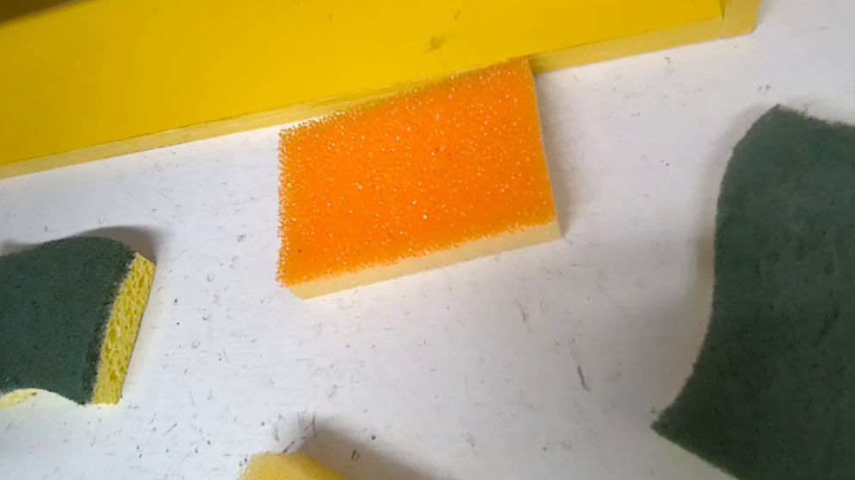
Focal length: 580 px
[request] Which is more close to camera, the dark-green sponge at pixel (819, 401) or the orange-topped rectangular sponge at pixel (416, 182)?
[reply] the dark-green sponge
